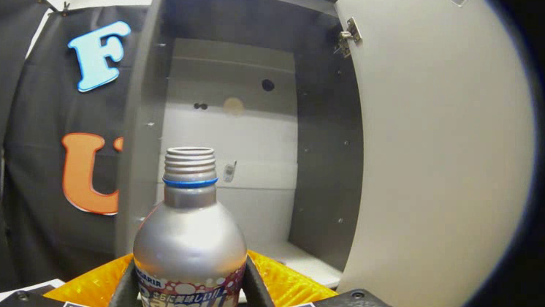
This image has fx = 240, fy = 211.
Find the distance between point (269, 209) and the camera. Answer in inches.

22.1 inches.

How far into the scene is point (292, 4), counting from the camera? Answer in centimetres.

37.5 centimetres.

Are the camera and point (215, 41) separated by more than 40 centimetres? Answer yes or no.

Yes.

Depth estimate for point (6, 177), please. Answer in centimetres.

38.6 centimetres.

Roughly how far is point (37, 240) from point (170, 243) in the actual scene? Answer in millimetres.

839 millimetres.

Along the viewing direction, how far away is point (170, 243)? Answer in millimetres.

87 millimetres.

